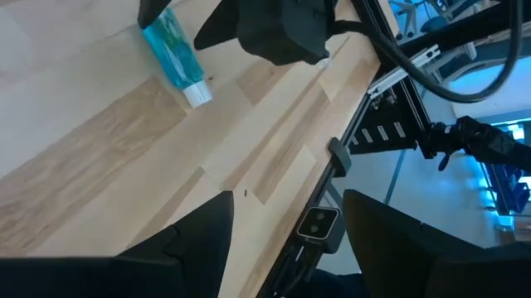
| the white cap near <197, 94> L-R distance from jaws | 8cm left |
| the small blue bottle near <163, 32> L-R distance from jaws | 10cm left |
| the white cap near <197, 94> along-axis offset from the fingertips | 16cm |
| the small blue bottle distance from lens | 23cm |
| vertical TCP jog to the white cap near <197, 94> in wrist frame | 2cm up |
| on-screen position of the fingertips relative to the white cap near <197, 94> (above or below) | below |
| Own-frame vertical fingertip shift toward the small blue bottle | up |
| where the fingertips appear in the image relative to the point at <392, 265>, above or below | above |
